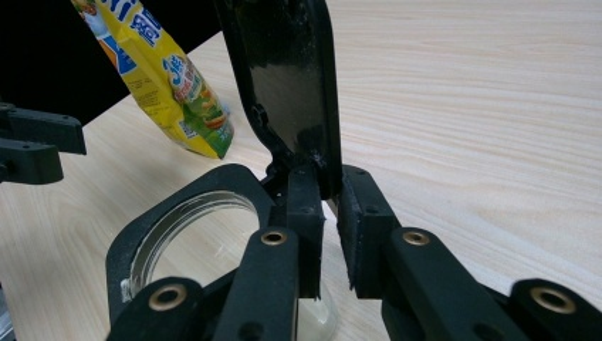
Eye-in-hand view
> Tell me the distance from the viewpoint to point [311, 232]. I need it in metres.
The estimated depth of point [311, 232] from the camera is 0.076 m.
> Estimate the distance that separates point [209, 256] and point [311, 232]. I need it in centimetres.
The distance from point [209, 256] to point [311, 232] is 16.6 cm.
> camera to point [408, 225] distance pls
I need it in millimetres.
From where the picture was taken, point [408, 225] is about 192 mm away.
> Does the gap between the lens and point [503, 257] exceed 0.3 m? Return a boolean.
False
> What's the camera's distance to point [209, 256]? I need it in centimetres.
In this image, the depth of point [209, 256] is roughly 22.0 cm.
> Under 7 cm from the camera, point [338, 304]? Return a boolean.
False
